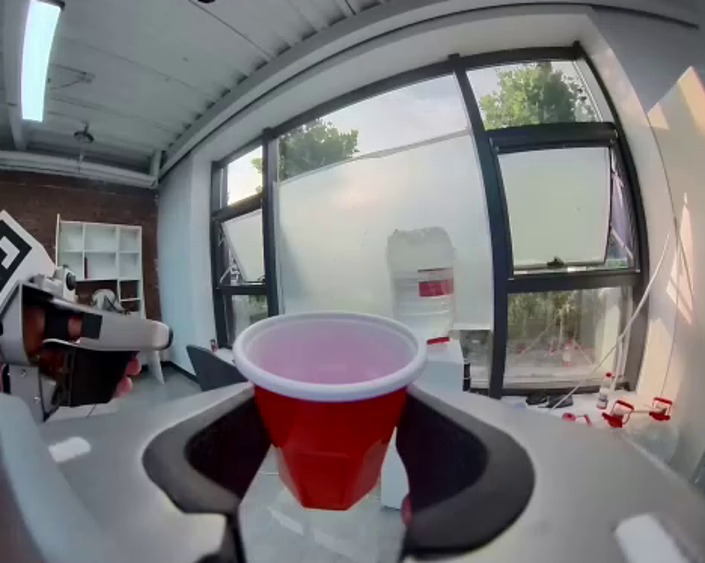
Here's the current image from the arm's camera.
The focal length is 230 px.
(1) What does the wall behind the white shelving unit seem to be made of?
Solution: Brick
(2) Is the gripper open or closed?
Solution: Closed around a cup
(3) does the red plastic cup located at column 330, row 413 exceed 0.2 m in distance from the camera
Reply YES or NO.
Solution: NO
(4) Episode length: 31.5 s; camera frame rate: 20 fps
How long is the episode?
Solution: 31.5 s
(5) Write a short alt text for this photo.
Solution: A gripper holds a red cup with a white rim in a room with large windows.
